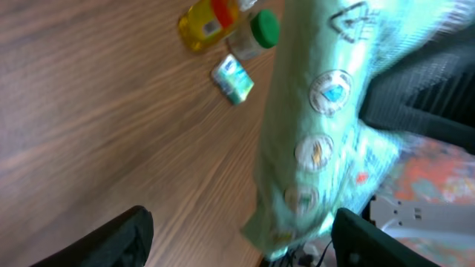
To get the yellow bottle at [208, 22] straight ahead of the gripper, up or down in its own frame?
up
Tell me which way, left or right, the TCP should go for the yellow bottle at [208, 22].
left
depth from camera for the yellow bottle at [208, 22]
0.344 m
